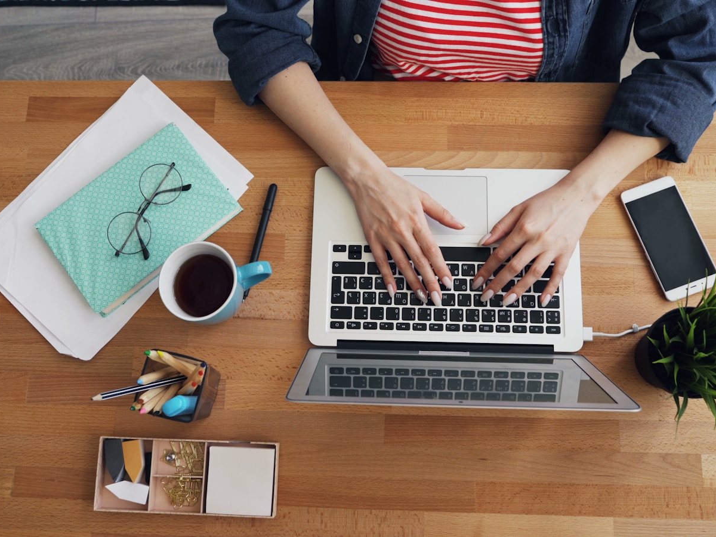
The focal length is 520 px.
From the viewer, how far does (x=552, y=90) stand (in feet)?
2.90

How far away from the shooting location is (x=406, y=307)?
794 mm

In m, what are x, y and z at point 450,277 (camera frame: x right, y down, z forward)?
(0.14, 0.01, 0.79)

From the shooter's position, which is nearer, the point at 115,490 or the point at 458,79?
the point at 115,490

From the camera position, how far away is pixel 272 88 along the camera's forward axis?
852 mm

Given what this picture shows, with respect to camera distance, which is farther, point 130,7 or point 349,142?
point 130,7

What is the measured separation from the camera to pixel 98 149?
877 millimetres

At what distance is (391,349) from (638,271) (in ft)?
1.32

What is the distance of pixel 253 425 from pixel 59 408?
0.30m

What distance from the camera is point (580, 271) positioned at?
32.4 inches

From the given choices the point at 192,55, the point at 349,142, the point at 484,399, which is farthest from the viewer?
the point at 192,55

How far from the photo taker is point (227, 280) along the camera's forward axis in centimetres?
74

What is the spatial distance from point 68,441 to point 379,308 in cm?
51

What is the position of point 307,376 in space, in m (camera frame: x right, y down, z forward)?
(-0.07, 0.15, 0.73)

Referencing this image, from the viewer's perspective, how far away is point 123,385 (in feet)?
2.63

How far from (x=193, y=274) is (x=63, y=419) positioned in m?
0.31

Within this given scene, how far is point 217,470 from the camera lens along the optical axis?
0.74 m

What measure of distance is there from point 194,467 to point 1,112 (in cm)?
69

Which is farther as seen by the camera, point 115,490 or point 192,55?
point 192,55

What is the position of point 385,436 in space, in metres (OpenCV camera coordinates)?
(0.04, 0.25, 0.78)

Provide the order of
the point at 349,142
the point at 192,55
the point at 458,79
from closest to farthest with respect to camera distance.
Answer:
the point at 349,142 → the point at 458,79 → the point at 192,55

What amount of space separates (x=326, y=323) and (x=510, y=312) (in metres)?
0.28

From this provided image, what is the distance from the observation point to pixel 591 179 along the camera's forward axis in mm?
816
